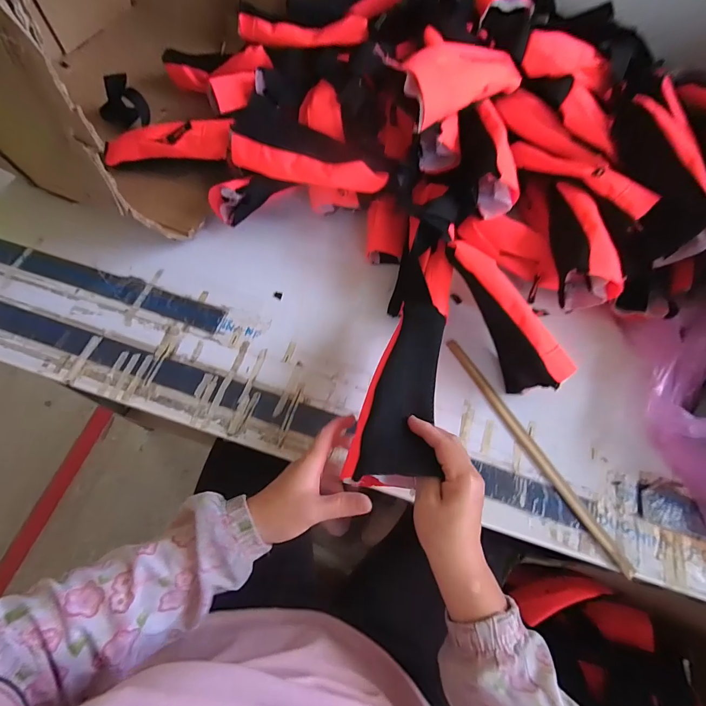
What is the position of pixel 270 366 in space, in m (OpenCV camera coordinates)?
(-0.115, 0.019, 0.520)

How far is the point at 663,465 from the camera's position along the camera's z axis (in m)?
0.476

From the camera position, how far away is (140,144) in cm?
58.6

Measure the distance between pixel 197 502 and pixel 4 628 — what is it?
0.142 metres

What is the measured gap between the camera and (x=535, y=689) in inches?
10.93

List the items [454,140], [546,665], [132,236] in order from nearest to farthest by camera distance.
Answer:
1. [546,665]
2. [454,140]
3. [132,236]

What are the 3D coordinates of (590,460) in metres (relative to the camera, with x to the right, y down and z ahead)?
(0.306, 0.138, 0.482)

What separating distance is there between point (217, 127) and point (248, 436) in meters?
0.476

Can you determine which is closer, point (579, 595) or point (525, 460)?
point (525, 460)

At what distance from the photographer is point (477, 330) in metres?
0.543

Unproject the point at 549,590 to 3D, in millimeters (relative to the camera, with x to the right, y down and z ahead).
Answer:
(379, 458, 720)

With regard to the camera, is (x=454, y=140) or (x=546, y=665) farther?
(x=454, y=140)

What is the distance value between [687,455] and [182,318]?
68.2 cm

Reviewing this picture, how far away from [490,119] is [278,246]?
13.93 inches

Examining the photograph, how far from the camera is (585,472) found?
1.559ft

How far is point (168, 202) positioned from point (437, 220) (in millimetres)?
436

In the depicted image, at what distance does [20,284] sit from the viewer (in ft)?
1.823

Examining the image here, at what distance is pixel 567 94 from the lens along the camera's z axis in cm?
53.3

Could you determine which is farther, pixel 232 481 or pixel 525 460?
pixel 232 481

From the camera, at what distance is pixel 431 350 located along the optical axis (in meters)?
0.436

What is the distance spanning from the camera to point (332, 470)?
1.458 feet

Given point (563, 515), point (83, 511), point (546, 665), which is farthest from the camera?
point (83, 511)

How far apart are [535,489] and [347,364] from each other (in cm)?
28.7
